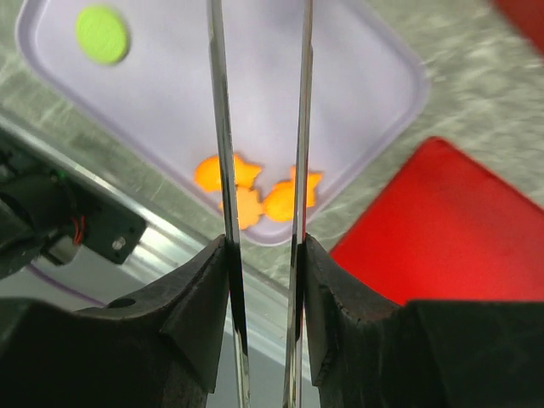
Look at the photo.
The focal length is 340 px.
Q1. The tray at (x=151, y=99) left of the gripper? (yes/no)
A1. yes

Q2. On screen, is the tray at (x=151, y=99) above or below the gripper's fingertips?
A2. The tray at (x=151, y=99) appears above the gripper's fingertips in the image.

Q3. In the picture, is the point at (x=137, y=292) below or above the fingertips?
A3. In the picture, the point at (x=137, y=292) is below the fingertips.

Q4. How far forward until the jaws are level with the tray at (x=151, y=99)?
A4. To be level with the tray at (x=151, y=99), the gripper must still advance 0.184 m.

